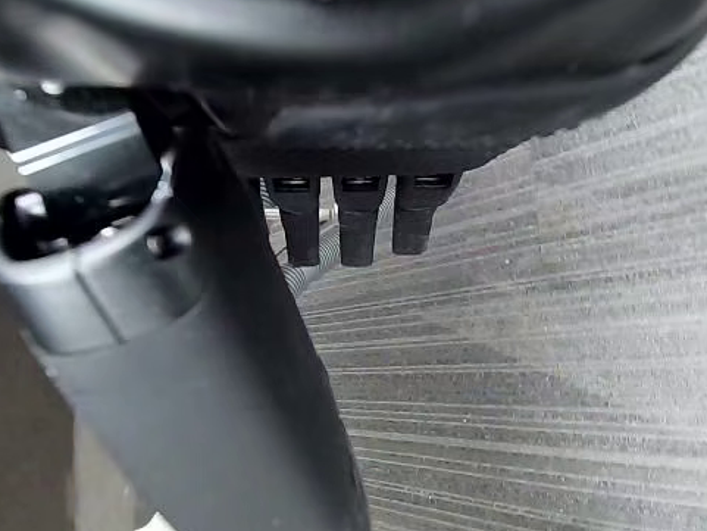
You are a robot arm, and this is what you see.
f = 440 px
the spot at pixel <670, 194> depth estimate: 21.6 inches
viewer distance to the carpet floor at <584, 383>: 22.9 inches
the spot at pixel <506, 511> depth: 24.6 inches
